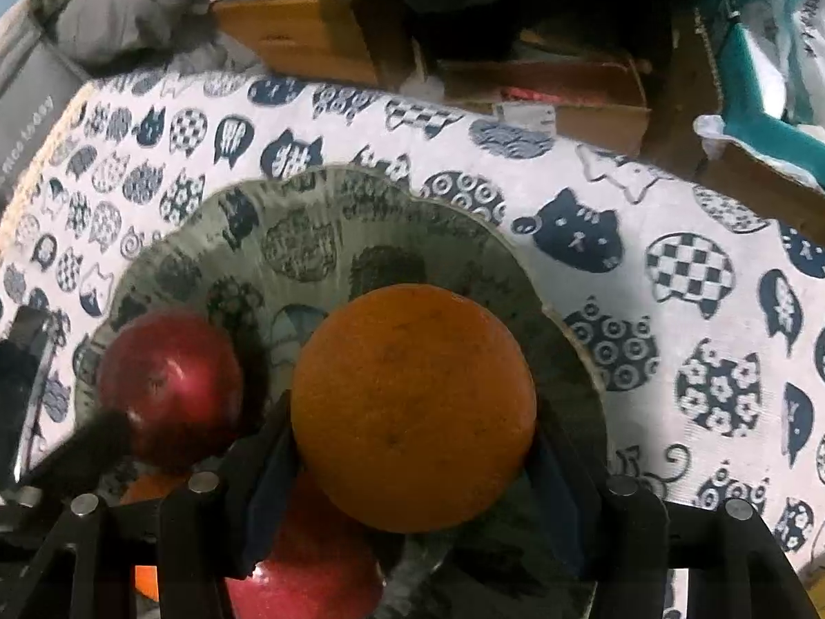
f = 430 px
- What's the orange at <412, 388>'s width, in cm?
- Approx. 5.8 centimetres
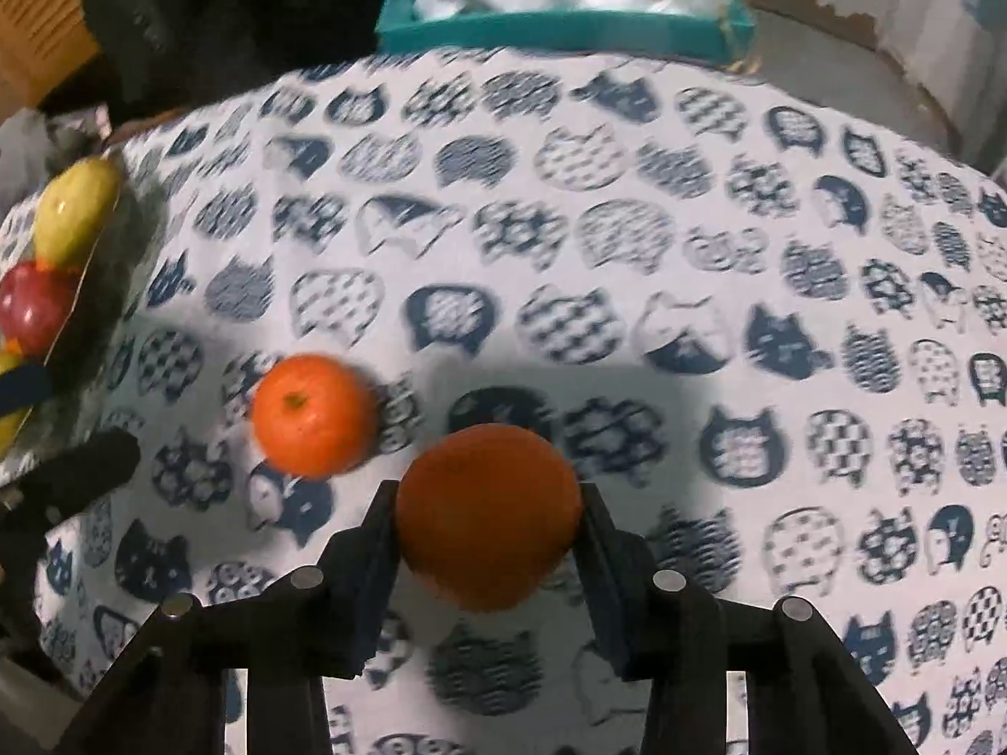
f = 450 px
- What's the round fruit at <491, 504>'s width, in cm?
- Approx. 4.0 centimetres
